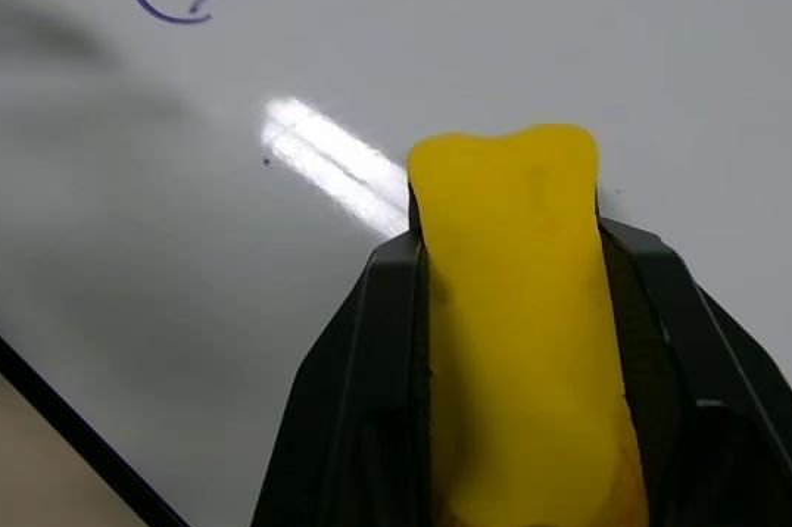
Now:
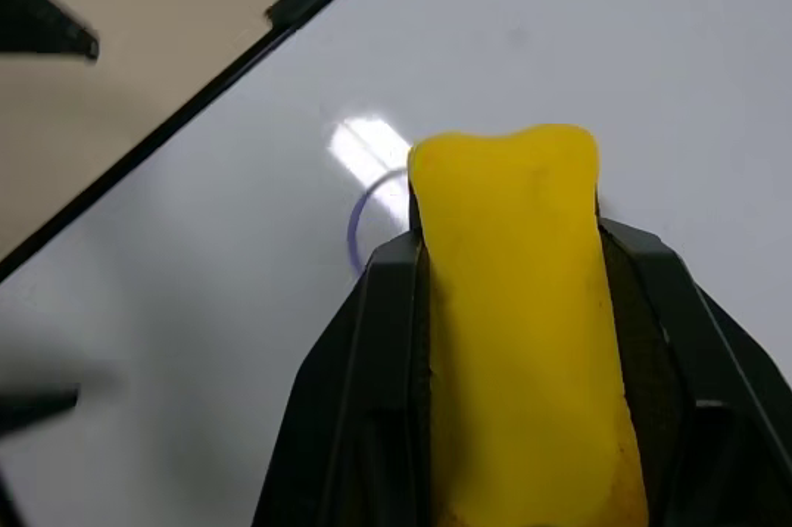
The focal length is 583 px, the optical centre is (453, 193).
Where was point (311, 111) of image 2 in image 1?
moved
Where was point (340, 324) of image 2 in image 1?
on the gripper
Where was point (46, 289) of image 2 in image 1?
out of view
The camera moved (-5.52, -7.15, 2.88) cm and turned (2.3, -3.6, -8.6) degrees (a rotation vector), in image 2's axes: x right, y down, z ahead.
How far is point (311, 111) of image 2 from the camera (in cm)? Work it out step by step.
In image 1: it moved, so can't triangulate
Depth by eye ≈ 13.8 cm
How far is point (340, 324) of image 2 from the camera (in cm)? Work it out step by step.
In image 1: it moves with the camera, so can't triangulate
Depth by eye ≈ 7.6 cm
